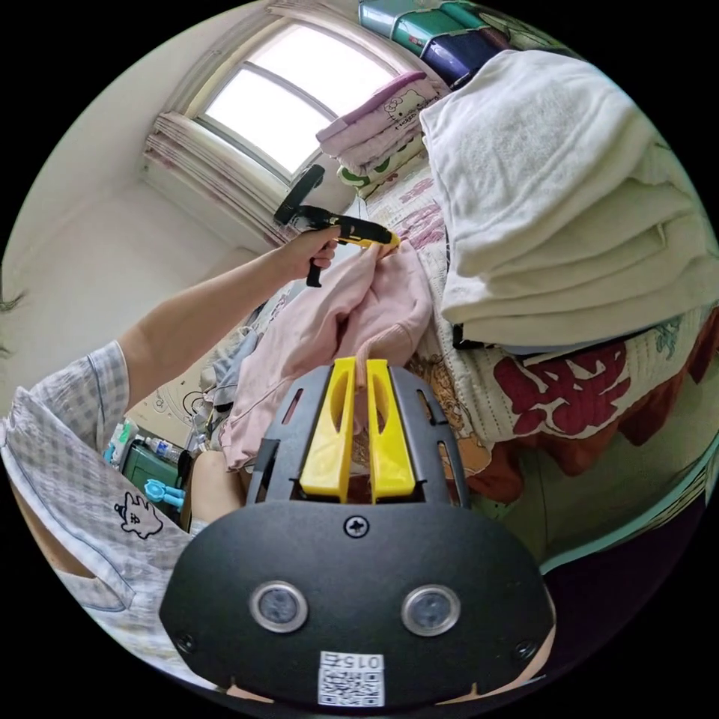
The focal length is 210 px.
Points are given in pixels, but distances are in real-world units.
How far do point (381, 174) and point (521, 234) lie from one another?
1.58m

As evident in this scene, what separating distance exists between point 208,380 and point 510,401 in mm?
1496

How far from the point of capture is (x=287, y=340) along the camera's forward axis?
0.48 m

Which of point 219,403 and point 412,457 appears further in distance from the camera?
point 219,403

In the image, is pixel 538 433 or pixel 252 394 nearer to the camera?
pixel 538 433

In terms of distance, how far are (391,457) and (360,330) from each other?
0.26 meters

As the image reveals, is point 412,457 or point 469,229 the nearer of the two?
point 412,457

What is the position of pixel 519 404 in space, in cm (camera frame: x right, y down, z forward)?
(15.7, 3.8, 17.3)

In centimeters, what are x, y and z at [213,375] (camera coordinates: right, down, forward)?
(-91.8, 5.6, 115.0)

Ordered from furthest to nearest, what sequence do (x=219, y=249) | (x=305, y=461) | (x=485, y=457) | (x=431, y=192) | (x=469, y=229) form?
(x=219, y=249) → (x=431, y=192) → (x=485, y=457) → (x=469, y=229) → (x=305, y=461)

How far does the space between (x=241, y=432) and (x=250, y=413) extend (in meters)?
0.06

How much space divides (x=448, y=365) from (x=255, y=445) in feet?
1.27

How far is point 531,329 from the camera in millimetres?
126

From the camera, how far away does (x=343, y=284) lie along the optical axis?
0.37m

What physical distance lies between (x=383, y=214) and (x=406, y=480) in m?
0.91

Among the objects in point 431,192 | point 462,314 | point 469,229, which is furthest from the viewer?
point 431,192

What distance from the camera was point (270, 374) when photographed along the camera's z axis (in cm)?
47.4

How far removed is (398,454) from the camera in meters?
0.07

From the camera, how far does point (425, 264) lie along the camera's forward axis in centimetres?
34.2

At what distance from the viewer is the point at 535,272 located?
10.8 centimetres

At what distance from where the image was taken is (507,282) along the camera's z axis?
0.13m

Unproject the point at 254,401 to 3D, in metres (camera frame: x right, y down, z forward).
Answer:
(-0.266, 0.088, 0.491)

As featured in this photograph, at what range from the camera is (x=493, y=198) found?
0.10 metres
